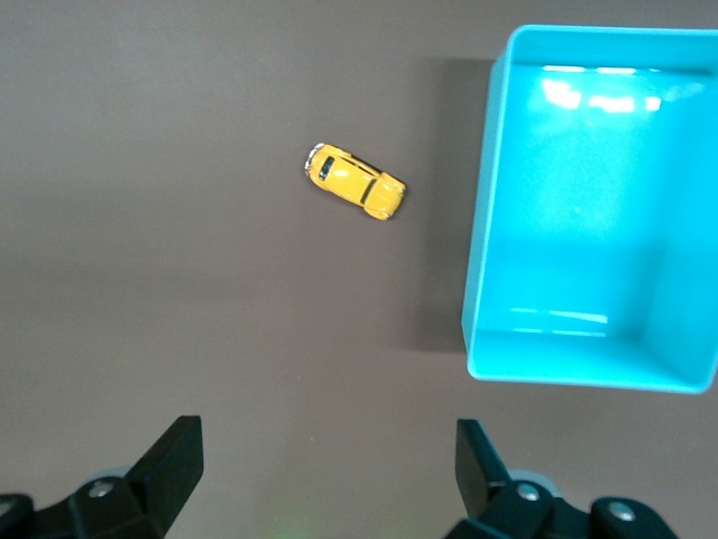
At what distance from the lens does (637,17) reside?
1.392 ft

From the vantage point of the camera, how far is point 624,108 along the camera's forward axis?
1.469 feet

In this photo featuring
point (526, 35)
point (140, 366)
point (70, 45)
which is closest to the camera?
point (526, 35)

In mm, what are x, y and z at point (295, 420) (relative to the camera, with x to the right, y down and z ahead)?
(-88, 199, 578)

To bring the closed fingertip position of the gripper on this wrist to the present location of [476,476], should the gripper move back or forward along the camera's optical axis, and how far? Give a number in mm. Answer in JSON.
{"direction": "back", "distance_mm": 43}

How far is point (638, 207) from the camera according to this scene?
0.476 metres

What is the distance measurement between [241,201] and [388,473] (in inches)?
16.18

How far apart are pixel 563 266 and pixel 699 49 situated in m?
0.233

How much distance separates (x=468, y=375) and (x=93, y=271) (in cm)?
48.3

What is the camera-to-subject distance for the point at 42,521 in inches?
3.99

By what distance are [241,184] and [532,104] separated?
32.6 centimetres

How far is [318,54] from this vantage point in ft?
1.470

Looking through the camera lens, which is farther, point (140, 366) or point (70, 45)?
point (140, 366)

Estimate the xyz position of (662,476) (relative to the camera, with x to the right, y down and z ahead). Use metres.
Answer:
(0.404, 0.276, 0.578)

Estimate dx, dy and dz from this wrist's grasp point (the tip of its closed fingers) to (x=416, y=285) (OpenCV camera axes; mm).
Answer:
(76, -43, 353)

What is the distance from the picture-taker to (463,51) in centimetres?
44.1

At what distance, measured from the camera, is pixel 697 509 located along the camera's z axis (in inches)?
23.22

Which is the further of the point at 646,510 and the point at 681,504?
the point at 681,504

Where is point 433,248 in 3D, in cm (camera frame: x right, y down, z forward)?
(8.3, -2.6, 50.2)

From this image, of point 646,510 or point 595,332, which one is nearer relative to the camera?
point 646,510

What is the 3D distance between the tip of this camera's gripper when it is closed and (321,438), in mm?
455

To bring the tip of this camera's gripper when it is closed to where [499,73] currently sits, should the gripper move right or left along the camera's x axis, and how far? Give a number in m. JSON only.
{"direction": "right", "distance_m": 0.134}

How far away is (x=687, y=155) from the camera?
449 mm

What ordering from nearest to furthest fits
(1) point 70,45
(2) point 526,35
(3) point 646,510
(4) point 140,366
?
(3) point 646,510 < (2) point 526,35 < (1) point 70,45 < (4) point 140,366

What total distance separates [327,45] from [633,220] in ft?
1.259

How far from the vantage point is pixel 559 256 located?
19.60 inches

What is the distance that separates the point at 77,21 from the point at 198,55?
0.420ft
